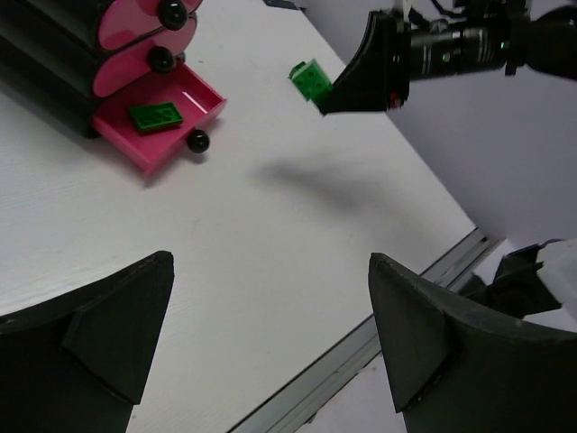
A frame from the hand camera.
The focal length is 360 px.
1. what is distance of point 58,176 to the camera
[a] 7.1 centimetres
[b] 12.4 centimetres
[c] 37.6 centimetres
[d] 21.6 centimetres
[c]
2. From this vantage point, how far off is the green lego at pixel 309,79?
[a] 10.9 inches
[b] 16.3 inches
[b]
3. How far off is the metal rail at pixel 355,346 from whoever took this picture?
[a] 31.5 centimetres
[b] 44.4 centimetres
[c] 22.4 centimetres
[b]
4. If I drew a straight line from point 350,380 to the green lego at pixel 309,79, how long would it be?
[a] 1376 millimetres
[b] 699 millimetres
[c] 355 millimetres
[c]
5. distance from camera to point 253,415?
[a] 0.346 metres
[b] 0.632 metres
[a]
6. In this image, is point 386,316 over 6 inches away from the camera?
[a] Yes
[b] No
[b]
